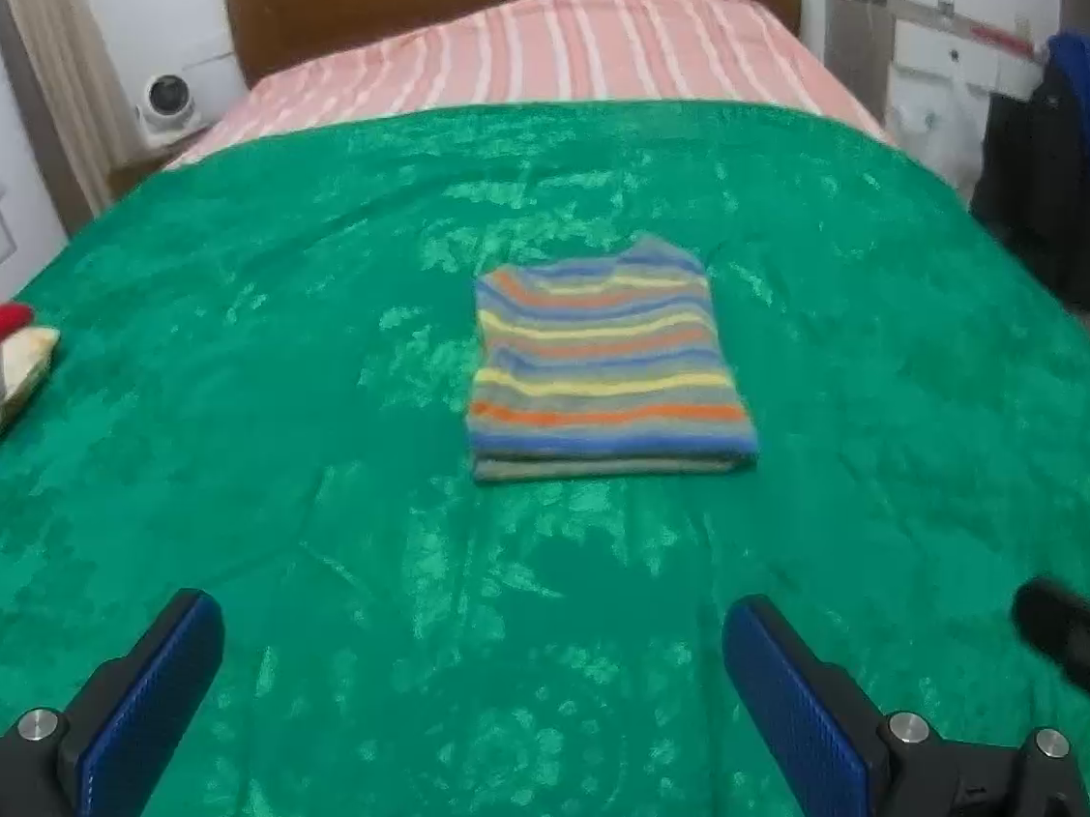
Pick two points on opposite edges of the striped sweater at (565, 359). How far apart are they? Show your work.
Physical size ≈ 18.4 cm
Opposite edges: (479, 363), (722, 353)
Size in the image = √((722 − 479)² + (363 − 353)²) = 243 px
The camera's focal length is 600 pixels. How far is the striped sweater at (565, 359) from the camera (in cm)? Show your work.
Distance = focal length × physical size / size in the image = 600 × 18.4 / 243 = 45.4 cm
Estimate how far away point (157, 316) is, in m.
0.591
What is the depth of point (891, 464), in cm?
32.2
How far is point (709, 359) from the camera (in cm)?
41.3
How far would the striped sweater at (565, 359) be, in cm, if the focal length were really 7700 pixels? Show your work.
Distance = focal length × physical size / size in the image = 7700 × 18.4 / 243 = 583.0 cm
